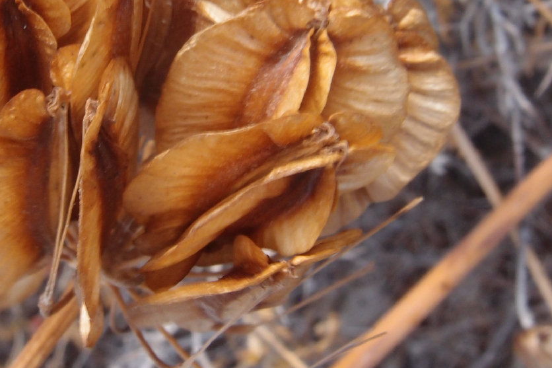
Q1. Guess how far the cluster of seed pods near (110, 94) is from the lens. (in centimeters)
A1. Close to 4.5 cm.

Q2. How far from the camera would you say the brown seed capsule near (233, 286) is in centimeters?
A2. 4.5 cm.

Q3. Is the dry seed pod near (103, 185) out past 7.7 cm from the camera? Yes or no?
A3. No.

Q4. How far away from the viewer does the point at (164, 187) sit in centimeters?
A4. I'd estimate 4.7 cm.

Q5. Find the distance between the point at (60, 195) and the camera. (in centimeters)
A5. Depth: 4.8 cm.

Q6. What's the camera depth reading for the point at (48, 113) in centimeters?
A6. Roughly 4.5 cm.

